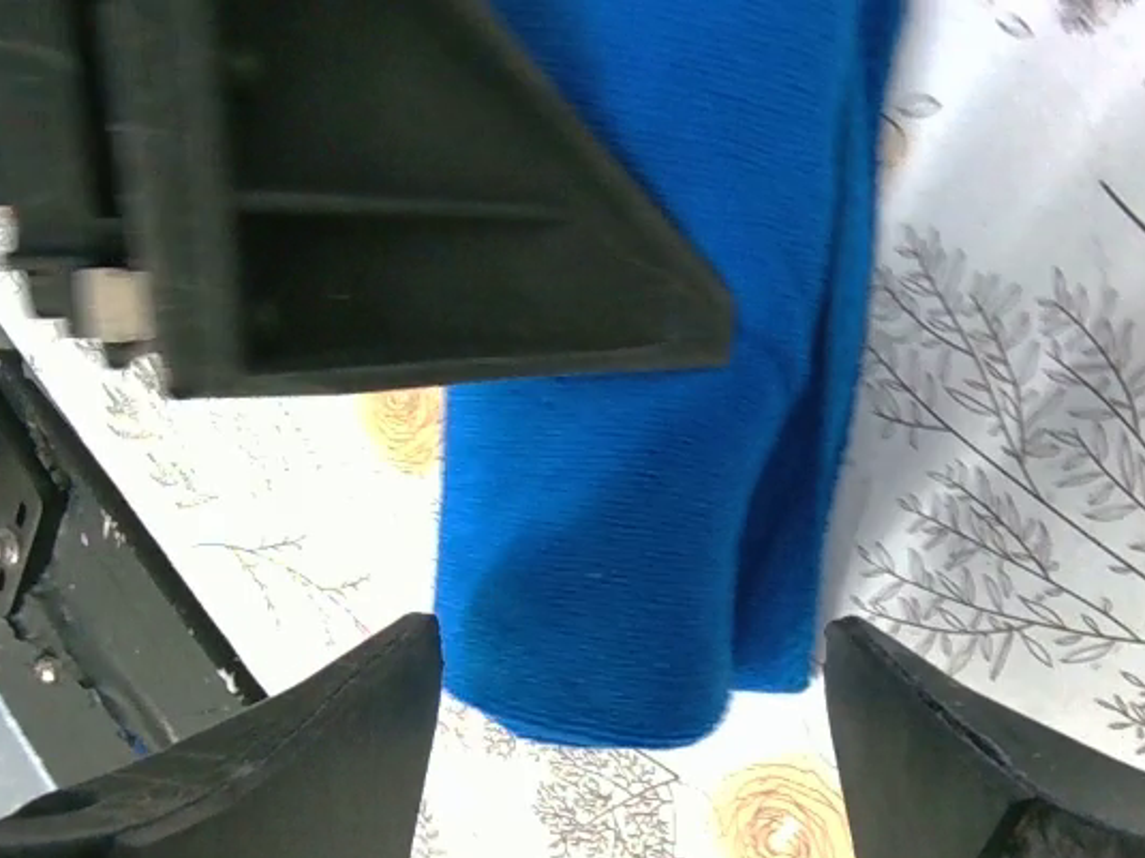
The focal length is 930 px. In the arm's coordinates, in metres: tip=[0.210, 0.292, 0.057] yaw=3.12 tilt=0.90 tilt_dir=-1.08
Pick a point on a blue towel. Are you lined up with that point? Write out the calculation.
Blue towel: pixel (636, 482)
Where the gripper would land if lowered straight down: (649, 625)
Offset right in the image ≈ -0.003 m
Offset up in the image ≈ 0.024 m
Image right, in the arm's axes = (cos(yaw), sin(yaw)) = (cos(3.12), sin(3.12)) = (-1.000, 0.022)
Image up, in the arm's axes = (-sin(yaw), cos(yaw)) = (-0.022, -1.000)
Move = offset right × image right + offset up × image up = -0.003 × (-1.000, 0.022) + 0.024 × (-0.022, -1.000) = (0.002, -0.024) m
New position = tip + move = (0.210, 0.292) + (0.002, -0.024) = (0.212, 0.268) m
Distance to move = √(0.002² + (-0.024)²) = 0.024 m
Lined up (within 0.02 m)? 0.024 ≥ 0.02, so no
